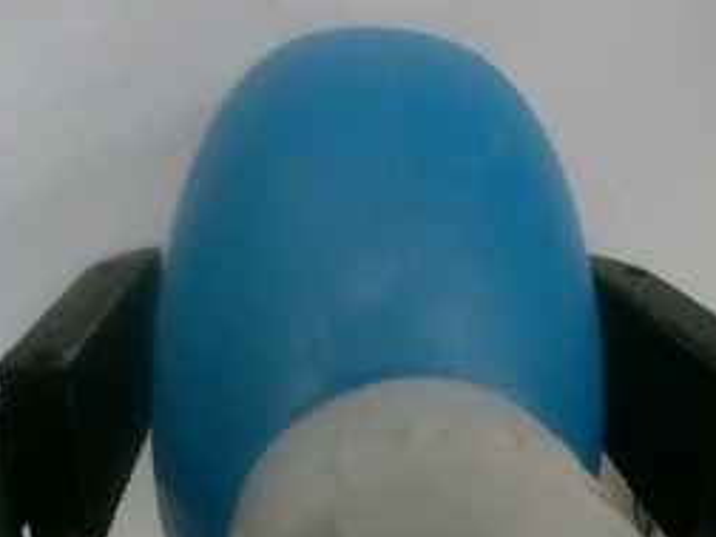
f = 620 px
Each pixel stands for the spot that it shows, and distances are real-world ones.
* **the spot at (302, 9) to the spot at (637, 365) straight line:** 16.5 cm.
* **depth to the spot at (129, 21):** 20.0 cm.
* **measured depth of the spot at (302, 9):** 20.8 cm.
